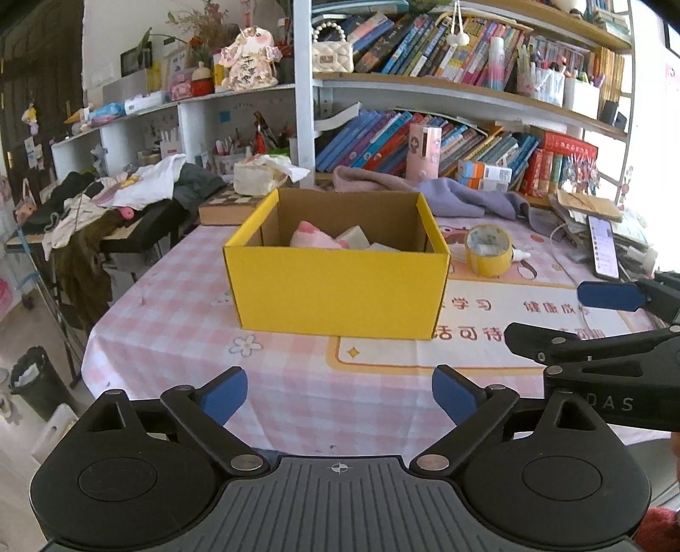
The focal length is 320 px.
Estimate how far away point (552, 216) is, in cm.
68.3
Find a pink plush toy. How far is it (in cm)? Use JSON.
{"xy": [308, 236], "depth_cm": 42.0}
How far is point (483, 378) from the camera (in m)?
0.32
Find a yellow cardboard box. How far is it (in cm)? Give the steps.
Position in the image: (317, 292)
Endpoints: (225, 259), (448, 267)
Size in the image = √((448 − 225)² + (267 − 259)²) = 223 px
Real size ≈ 23.1 cm
Distance from the camera = focal length × real size ÷ size in the image = 320 × 23.1 ÷ 223 = 33.1 cm
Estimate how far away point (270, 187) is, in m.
0.65
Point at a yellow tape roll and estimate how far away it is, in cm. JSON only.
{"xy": [487, 242], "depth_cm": 52.1}
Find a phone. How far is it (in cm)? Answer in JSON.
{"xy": [600, 229], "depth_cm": 52.4}
